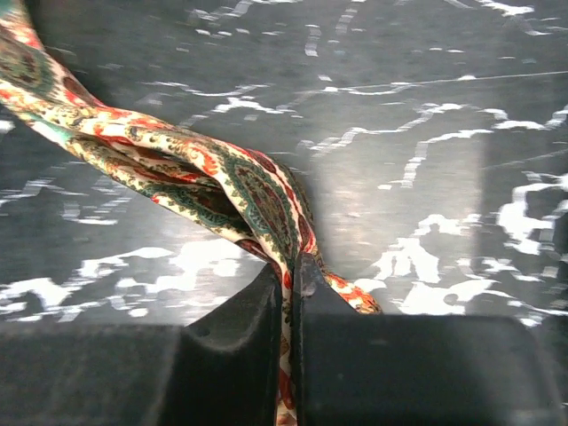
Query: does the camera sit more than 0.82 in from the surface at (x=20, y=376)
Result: Yes.
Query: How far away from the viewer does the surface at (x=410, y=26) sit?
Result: Roughly 0.161 m from the viewpoint.
